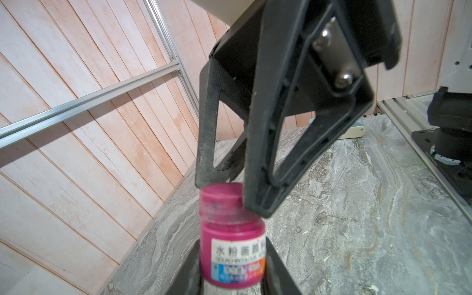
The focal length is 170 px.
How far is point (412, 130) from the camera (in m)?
0.42
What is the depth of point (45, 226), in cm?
36.1
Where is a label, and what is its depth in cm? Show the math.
Position in the image: (238, 257)
Endpoints: (211, 258), (265, 258)
Size in the image = 265 − 211 = 54 px
Physical size ≈ 2.3 cm
Distance from the camera = focal length × physical size ÷ size in the image = 170 × 2.3 ÷ 54 = 7.2 cm
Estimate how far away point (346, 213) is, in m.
0.33
